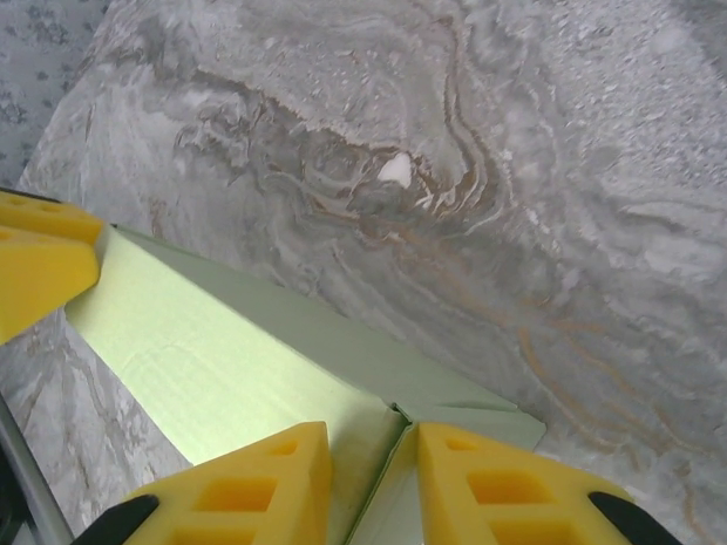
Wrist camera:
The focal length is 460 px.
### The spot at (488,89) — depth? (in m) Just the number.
0.22

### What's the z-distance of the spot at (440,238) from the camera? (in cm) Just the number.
21

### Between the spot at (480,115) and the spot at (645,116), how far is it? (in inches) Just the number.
3

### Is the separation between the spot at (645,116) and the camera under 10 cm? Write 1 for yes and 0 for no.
0

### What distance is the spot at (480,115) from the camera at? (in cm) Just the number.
22

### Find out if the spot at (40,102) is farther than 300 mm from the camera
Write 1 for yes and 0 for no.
1

